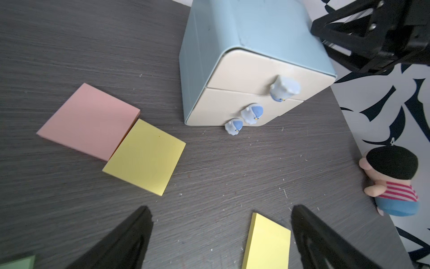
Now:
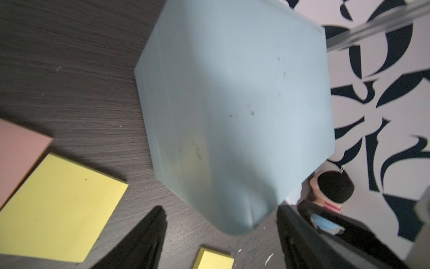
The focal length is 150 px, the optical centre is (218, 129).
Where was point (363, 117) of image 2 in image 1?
[392, 87]
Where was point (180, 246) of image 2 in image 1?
[233, 206]
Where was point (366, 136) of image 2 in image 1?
[406, 103]
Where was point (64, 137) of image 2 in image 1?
[145, 113]
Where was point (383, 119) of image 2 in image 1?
[416, 79]
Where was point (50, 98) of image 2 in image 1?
[137, 90]
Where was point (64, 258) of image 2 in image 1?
[150, 189]
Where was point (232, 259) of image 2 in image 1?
[288, 230]
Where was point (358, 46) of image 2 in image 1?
hidden
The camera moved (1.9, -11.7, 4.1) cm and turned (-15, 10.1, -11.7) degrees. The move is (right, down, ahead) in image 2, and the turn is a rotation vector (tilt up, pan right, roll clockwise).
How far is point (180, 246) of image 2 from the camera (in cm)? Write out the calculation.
In image 1: (233, 206)
Lens distortion: small, but non-square pixels can throw off triangulation
Depth by eye ≈ 22.7 cm
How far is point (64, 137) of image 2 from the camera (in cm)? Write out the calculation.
In image 1: (145, 113)
Lens distortion: small
Corrected for the turn = (145, 113) rotated by (15, -10.1, 11.7) degrees = (111, 46)
Shift in y = 46 − 137 = -91 px
Pixels from centre = 46 − 129 = -83 px
Depth = (focal length × move down − pixels from centre × move ahead) / shift = (150 × (-11.7) − (-83) × 4.1) / (-91) = (-1755 − (-340.3)) / (-91) = -1414.7 / (-91) = 15.5 cm
